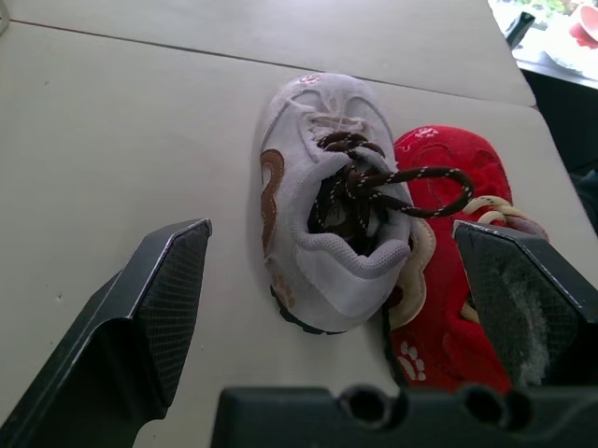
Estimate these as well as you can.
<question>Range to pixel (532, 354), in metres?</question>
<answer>about 0.069 m</answer>
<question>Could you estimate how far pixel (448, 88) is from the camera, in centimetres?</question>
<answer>about 28.2 cm</answer>
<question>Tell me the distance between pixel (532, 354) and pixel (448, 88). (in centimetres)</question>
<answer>about 25.8 cm</answer>
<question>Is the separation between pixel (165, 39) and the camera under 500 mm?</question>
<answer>yes</answer>
